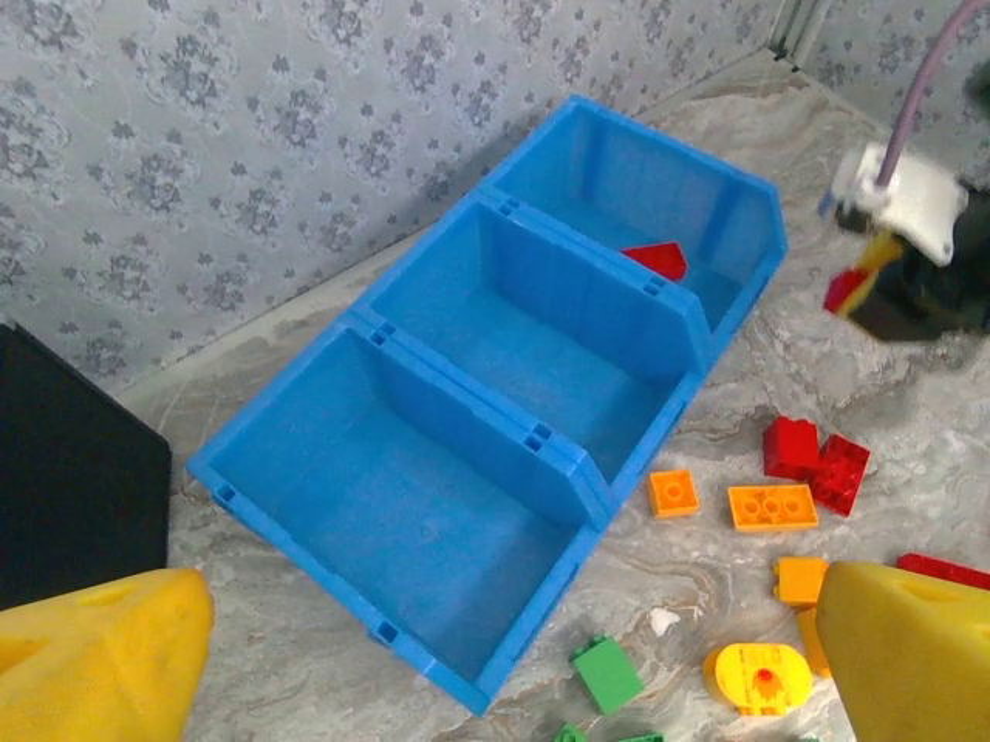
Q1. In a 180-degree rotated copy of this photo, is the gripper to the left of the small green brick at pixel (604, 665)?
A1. no

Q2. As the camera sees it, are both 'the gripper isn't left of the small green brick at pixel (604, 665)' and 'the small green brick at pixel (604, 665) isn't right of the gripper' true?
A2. no

